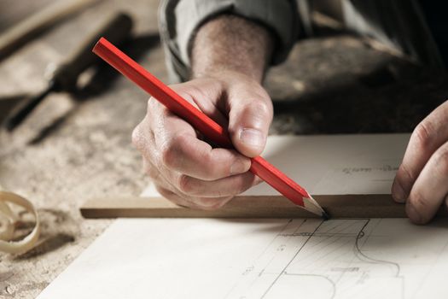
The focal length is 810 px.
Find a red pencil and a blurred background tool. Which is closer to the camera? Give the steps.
Red pencil: at (202, 123), depth ~ 45.7 cm
Blurred background tool: at (72, 67), depth ~ 73.3 cm
Compare the depths: 45.7 < 73.3
Closer: red pencil
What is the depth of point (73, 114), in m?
0.692
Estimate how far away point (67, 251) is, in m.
0.496
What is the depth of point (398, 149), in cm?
51.4
